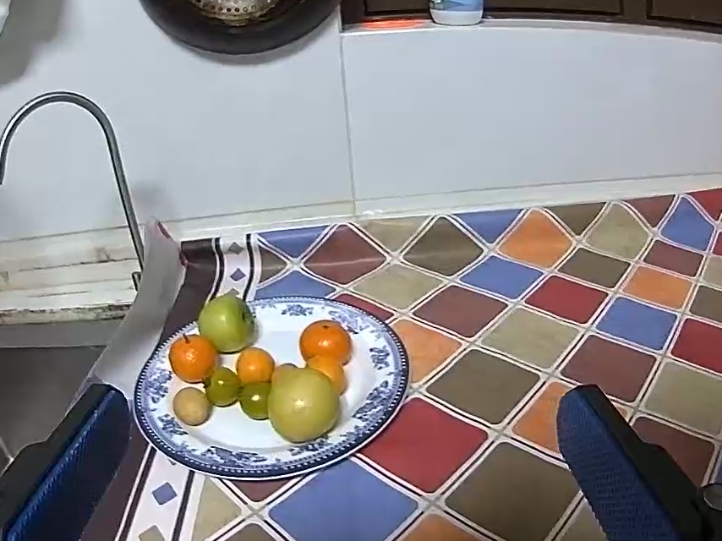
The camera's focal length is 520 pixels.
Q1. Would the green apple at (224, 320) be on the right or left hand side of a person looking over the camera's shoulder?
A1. left

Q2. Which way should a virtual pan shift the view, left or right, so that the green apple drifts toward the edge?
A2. right

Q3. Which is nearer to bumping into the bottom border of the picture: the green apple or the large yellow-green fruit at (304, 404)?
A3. the large yellow-green fruit

